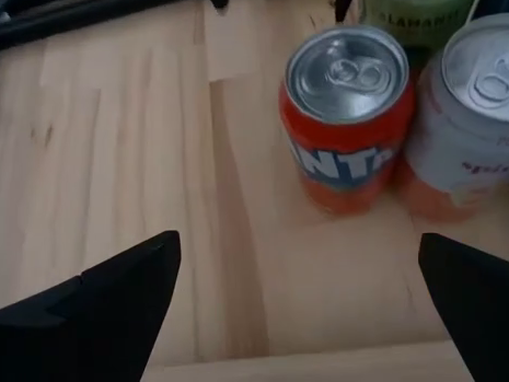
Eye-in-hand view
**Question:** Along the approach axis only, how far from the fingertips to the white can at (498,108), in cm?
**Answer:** 4.8 cm.

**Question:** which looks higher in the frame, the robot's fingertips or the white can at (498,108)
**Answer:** The white can at (498,108).

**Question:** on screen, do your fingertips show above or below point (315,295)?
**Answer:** Above.

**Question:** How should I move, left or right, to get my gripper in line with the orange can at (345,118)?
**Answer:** Right.

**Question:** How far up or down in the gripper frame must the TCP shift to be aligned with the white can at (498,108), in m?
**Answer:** 0.037 m up.

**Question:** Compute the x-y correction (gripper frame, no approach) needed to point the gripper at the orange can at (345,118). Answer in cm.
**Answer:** 2.1 cm right and 3.2 cm up.

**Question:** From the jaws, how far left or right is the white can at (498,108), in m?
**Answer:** 0.081 m right.

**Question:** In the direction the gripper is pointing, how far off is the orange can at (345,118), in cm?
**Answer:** 5.5 cm.

